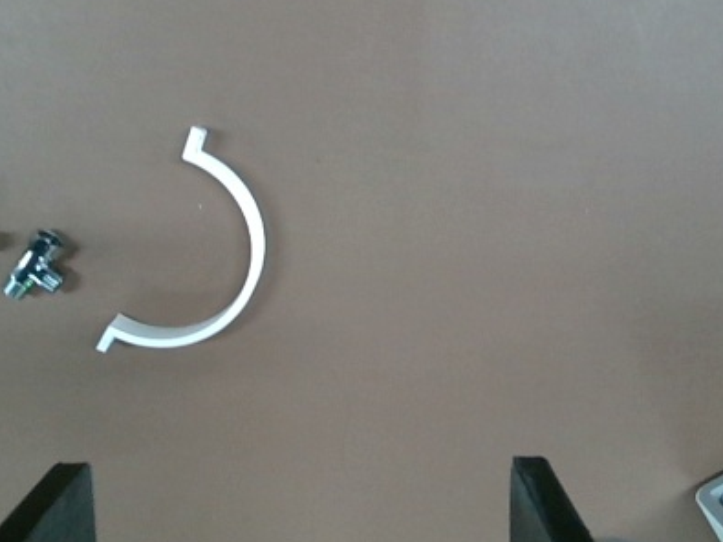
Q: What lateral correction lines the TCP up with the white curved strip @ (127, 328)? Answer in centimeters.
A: 16.8 cm to the left.
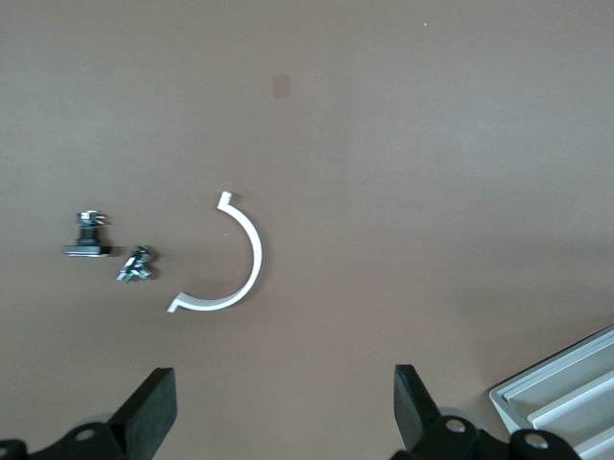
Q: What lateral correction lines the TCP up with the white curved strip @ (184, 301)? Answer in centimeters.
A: 17.3 cm to the left.
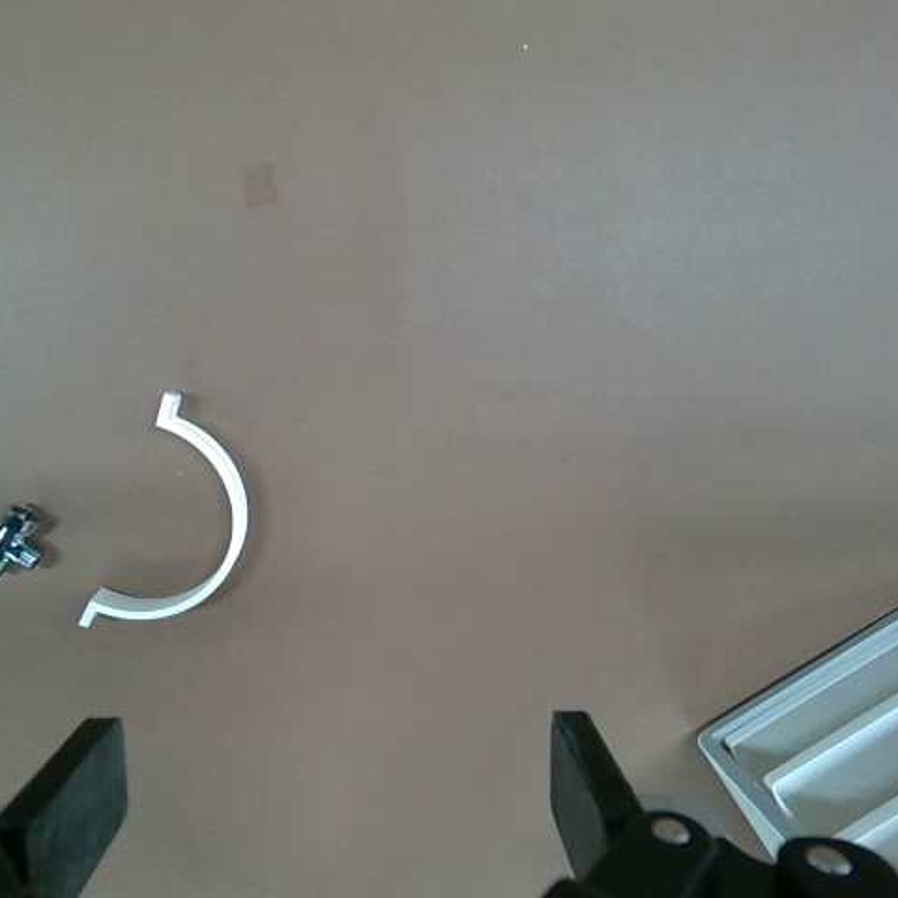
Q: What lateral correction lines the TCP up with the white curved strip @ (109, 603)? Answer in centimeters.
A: 20.6 cm to the left.
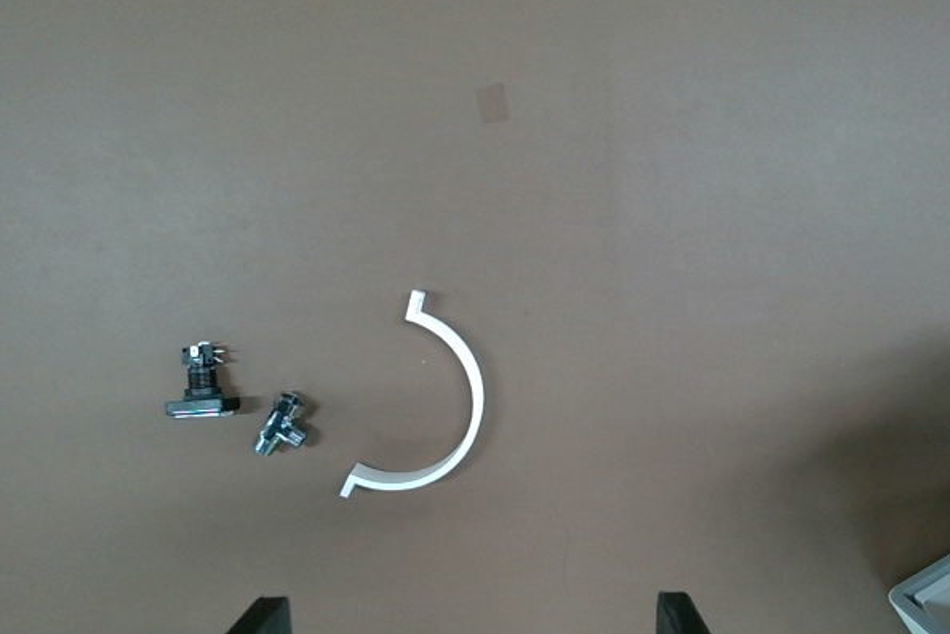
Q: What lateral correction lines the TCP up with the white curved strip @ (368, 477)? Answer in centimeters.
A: 12.2 cm to the left.
